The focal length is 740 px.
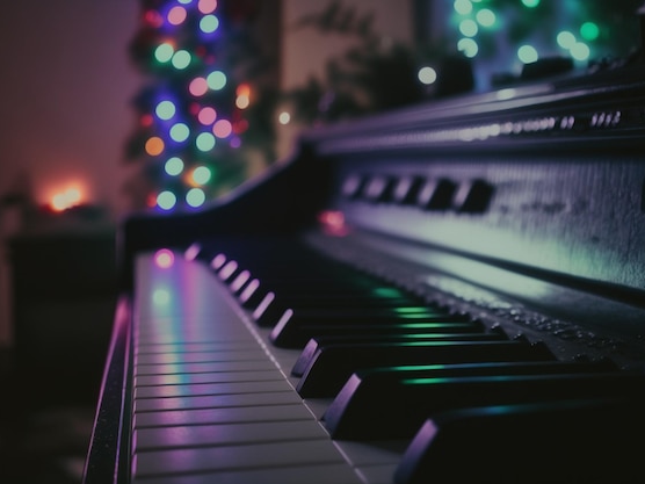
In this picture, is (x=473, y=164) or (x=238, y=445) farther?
(x=473, y=164)

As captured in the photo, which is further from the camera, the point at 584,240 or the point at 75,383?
the point at 75,383

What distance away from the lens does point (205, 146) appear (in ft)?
15.4

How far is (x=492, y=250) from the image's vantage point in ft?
4.19

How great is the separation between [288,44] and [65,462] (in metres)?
2.75

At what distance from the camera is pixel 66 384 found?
388cm

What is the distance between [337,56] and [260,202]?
2.43 metres

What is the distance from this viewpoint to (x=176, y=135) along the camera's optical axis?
15.4 feet

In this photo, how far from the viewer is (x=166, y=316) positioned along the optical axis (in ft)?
4.05

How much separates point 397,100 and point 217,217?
84 centimetres

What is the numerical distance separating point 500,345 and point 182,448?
392 millimetres

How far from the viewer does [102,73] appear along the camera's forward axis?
4.81 m

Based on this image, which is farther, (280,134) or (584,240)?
(280,134)

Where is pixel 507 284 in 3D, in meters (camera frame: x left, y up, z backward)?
(-0.29, -0.07, -1.16)

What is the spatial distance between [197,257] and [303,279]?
0.60 meters

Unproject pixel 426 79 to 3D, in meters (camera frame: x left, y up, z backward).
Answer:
(-0.29, 0.46, -2.10)

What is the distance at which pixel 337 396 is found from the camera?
74cm

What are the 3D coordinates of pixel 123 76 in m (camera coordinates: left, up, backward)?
(1.31, 1.09, -4.84)

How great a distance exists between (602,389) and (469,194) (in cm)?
73

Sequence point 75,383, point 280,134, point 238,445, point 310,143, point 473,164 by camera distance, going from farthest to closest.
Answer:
point 280,134 → point 75,383 → point 310,143 → point 473,164 → point 238,445

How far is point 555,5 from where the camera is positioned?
94.6 inches

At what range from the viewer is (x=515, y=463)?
0.54 metres

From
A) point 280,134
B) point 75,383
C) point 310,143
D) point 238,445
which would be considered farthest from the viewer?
point 280,134
